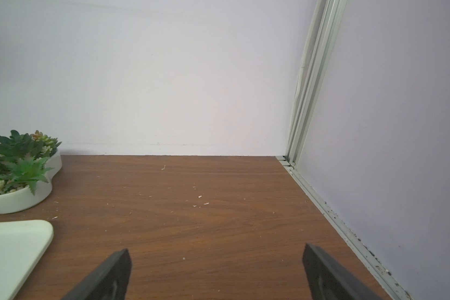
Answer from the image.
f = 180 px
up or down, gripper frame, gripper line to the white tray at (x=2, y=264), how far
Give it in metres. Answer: Down: 0.119 m.
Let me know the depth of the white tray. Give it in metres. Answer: 0.219 m.
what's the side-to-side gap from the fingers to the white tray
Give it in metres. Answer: Left: 0.253 m.
